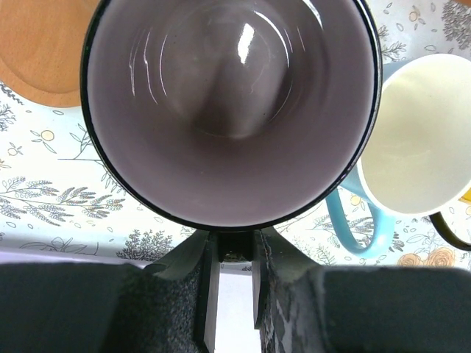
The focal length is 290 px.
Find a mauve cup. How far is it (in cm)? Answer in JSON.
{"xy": [229, 109], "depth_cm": 14.5}
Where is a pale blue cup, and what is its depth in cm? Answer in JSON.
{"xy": [383, 233], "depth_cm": 16.1}
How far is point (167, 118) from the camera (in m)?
0.131
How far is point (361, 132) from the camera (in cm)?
9.3
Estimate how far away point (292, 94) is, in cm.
13.4
